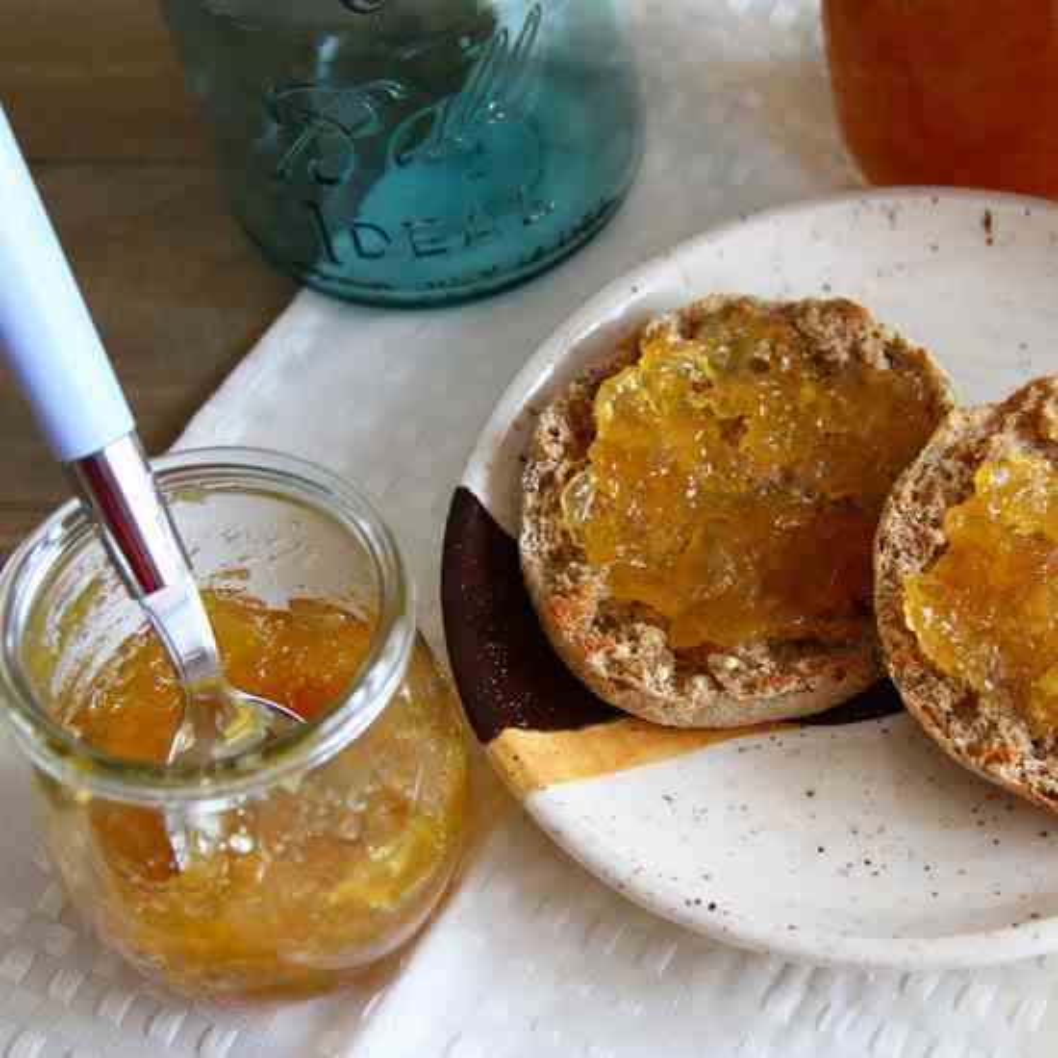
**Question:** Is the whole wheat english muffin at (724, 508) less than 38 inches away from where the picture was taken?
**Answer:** yes

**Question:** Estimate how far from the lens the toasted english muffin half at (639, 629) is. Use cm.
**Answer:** The range from the camera to the toasted english muffin half at (639, 629) is 48.6 centimeters.

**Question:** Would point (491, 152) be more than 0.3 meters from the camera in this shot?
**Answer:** yes

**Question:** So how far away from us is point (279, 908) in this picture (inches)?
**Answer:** The z-distance from the camera to point (279, 908) is 17.1 inches.

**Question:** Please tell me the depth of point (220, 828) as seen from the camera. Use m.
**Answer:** From the lens, point (220, 828) is about 0.432 meters away.

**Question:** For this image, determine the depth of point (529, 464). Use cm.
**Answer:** The depth of point (529, 464) is 50.7 centimeters.

